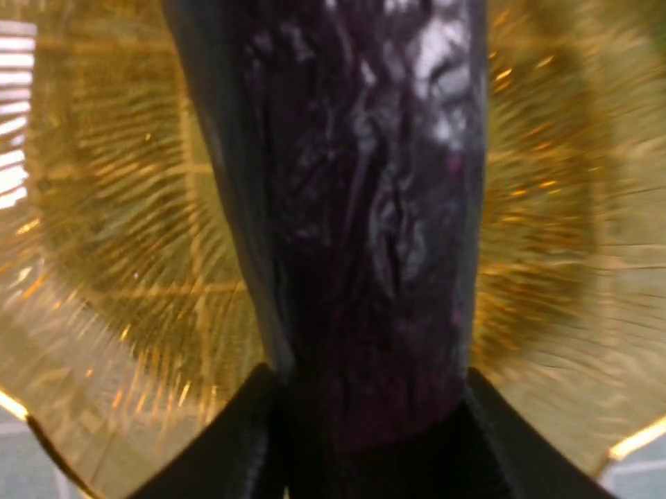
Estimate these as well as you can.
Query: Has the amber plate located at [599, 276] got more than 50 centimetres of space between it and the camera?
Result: no
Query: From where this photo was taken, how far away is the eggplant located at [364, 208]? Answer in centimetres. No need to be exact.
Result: The eggplant located at [364, 208] has a depth from the camera of 9 centimetres.
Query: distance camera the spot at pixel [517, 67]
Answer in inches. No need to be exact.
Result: The camera sees the spot at pixel [517, 67] at a depth of 9 inches.
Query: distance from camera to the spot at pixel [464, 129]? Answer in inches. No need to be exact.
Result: The camera sees the spot at pixel [464, 129] at a depth of 3 inches.
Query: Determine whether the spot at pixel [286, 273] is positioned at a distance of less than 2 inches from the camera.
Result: no
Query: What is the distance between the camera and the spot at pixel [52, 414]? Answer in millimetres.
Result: The spot at pixel [52, 414] lies at roughly 172 millimetres from the camera.
